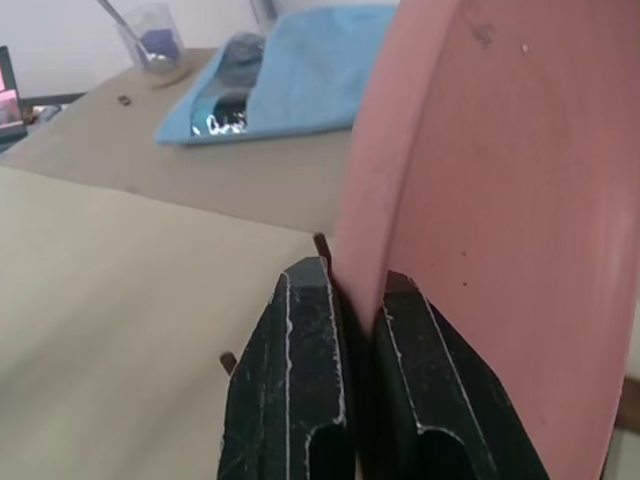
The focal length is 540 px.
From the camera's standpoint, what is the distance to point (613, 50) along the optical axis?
0.576ft

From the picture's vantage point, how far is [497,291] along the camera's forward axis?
0.156 meters

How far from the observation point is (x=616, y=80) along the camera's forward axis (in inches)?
7.19

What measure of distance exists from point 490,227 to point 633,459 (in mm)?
198

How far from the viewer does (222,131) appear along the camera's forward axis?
24.23 inches

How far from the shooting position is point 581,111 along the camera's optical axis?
180 millimetres

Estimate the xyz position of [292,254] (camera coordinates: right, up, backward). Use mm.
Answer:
(-23, -12, -449)

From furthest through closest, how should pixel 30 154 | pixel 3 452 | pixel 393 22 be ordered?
pixel 30 154 → pixel 3 452 → pixel 393 22

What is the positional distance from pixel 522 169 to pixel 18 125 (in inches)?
47.25

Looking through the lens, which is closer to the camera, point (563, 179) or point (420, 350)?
point (420, 350)

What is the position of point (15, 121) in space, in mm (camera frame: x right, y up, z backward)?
(-652, 255, -1102)

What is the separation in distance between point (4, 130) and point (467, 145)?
4.043 ft

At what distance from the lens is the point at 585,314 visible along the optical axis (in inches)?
7.79

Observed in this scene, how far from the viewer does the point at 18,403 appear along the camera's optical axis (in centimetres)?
40.0

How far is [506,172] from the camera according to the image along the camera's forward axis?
0.501 feet

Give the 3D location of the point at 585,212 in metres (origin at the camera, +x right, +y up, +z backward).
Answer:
(0.095, 0.010, -0.195)

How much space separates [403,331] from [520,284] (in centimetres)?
10.8

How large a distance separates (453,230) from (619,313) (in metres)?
0.110

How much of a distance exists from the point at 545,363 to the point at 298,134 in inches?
18.08

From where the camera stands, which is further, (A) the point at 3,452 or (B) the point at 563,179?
(A) the point at 3,452

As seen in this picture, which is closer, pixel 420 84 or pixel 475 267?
pixel 420 84

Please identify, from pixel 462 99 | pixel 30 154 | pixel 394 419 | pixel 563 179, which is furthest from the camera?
pixel 30 154

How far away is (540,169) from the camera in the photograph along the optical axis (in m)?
0.169
